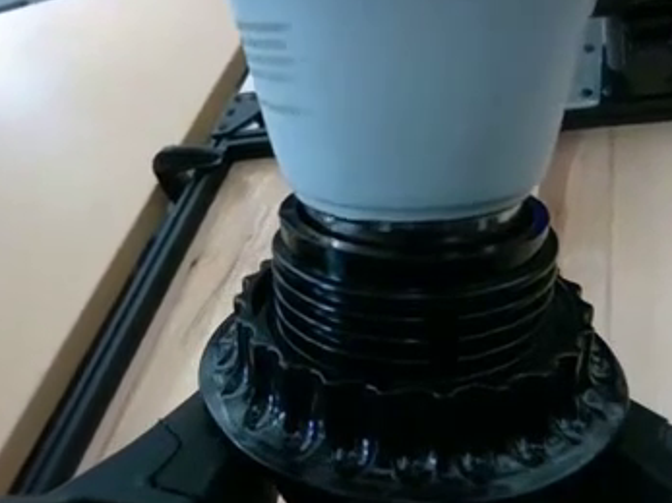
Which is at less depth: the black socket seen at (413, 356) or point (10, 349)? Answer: The black socket seen at (413, 356).
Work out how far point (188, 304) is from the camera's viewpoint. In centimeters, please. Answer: About 50.5cm.
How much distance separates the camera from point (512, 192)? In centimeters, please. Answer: About 6.9cm.
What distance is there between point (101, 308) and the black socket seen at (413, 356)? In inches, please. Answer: About 20.6in.
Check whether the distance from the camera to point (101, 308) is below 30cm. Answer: No.
